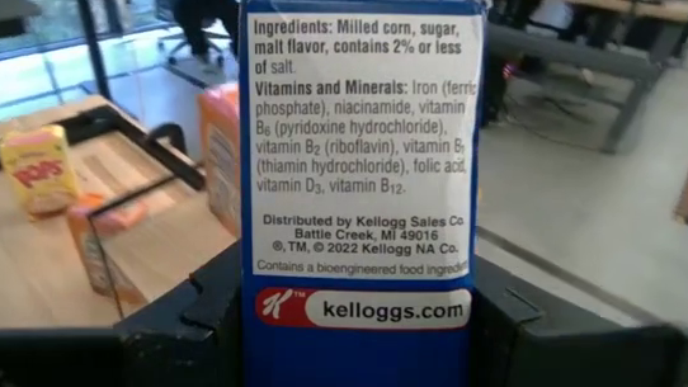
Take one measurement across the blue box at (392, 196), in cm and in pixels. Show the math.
Physical size: about 3.8 cm
Opposite edges: (243, 193), (475, 199)
Size in the image = sqrt((475 - 243)^2 + (199 - 193)^2) = 232 px
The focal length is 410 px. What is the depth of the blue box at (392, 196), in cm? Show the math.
Distance = focal length * physical size / size in the image = 410 * 3.8 / 232 = 6.7 cm
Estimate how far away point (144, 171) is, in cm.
69.3
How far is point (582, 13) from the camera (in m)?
2.407
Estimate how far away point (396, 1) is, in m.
0.064
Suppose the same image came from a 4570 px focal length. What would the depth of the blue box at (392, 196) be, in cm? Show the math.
Distance = focal length * physical size / size in the image = 4570 * 3.8 / 232 = 74.9 cm
